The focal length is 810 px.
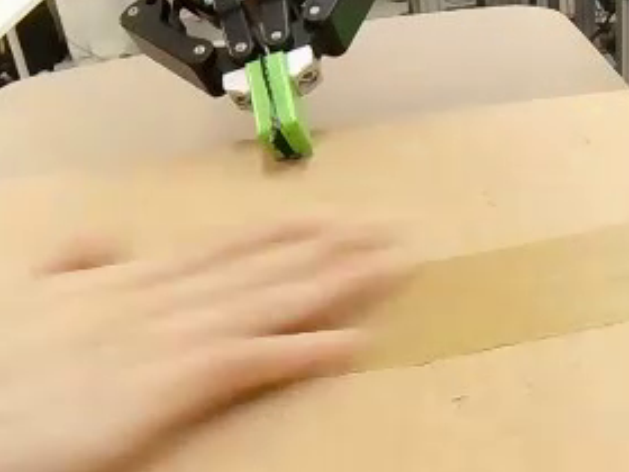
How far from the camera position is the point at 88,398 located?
0.20 meters

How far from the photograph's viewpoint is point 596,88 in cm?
59.6

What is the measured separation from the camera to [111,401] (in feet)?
0.65

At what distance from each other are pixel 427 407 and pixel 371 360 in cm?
2.4

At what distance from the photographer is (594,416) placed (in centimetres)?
17.8

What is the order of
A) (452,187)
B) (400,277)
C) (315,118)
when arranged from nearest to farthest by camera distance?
(400,277), (452,187), (315,118)

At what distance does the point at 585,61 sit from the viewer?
25.41 inches

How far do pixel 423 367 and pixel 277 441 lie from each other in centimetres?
4.2

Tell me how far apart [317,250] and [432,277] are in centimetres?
3.7

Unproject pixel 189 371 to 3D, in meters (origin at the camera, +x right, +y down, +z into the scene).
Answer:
(-0.032, 0.034, 0.203)

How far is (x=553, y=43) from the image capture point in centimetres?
68.6

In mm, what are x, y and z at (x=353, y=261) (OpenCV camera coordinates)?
(12, 8, 247)

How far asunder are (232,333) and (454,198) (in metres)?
0.10

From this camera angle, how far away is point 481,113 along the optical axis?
1.079 ft

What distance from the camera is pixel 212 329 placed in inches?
8.63

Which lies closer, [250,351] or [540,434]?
[540,434]

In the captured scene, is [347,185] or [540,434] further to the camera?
[347,185]

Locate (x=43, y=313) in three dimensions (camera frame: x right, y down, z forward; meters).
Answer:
(-0.076, 0.020, 0.217)

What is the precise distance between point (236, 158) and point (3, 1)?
1183mm

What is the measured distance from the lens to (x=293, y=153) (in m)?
0.32

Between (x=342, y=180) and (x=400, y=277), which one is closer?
(x=400, y=277)

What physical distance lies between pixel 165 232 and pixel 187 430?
10.2 cm

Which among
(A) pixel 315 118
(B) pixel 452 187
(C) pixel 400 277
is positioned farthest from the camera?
(A) pixel 315 118
